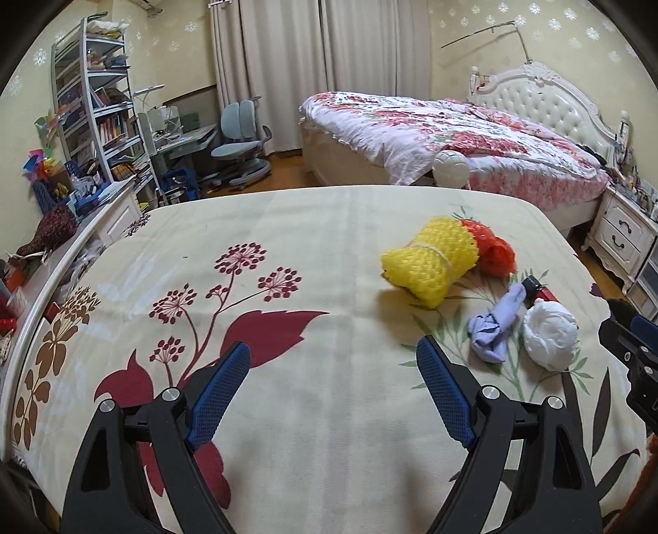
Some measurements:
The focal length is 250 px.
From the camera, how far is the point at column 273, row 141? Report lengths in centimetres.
around 253.1 cm
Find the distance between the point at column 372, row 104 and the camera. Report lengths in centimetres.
around 146.7 cm
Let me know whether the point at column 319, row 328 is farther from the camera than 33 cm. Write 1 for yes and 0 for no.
0
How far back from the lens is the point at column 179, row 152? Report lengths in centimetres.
around 158.7 cm
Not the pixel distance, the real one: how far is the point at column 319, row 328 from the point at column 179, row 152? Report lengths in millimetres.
around 2118 mm
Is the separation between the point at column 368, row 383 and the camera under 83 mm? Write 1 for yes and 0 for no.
0
